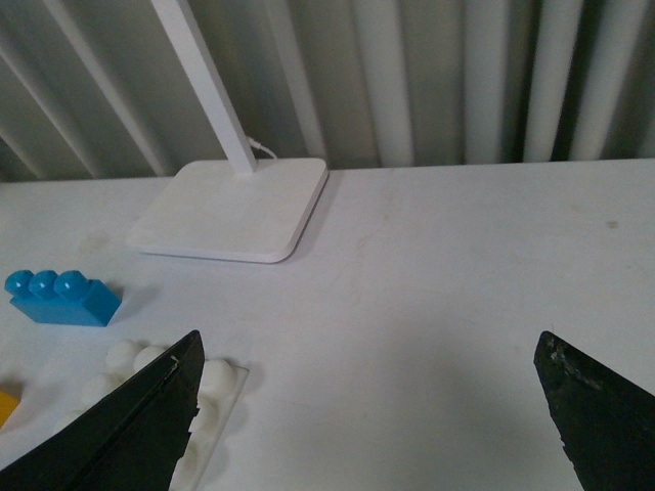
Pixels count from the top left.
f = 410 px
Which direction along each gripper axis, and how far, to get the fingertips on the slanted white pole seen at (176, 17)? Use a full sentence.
Using the gripper's own axes, the move from the fingertips to the slanted white pole seen at (176, 17) is 0.150 meters left, 0.069 meters up and 0.358 meters forward.
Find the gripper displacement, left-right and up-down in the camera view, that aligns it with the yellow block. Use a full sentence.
To aim the arm at the yellow block, jog it 0.299 meters left and 0.234 meters down.
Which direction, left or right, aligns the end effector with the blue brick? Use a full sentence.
In this image, the blue brick sits on the gripper's left.
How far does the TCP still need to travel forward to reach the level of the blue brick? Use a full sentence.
The along-axis distance from the fingertips to the blue brick works out to 0.246 meters.
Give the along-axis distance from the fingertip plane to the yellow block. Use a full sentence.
For the fingertips to be even with the yellow block, the arm must advance 0.170 meters.
